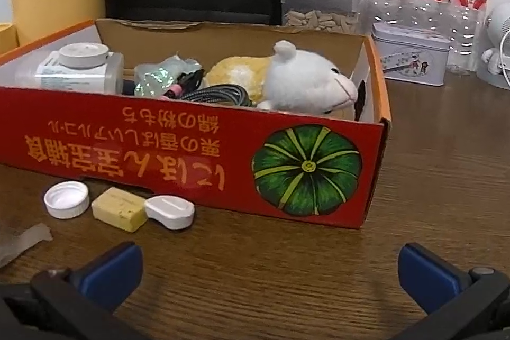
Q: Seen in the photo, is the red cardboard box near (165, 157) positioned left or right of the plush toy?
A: Left.
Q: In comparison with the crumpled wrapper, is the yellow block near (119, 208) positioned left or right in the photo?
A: Right.
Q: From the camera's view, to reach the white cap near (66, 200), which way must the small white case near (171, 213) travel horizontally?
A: Left.
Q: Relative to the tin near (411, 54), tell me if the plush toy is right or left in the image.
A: Left.
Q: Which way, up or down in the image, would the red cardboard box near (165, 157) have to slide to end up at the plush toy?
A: Up.
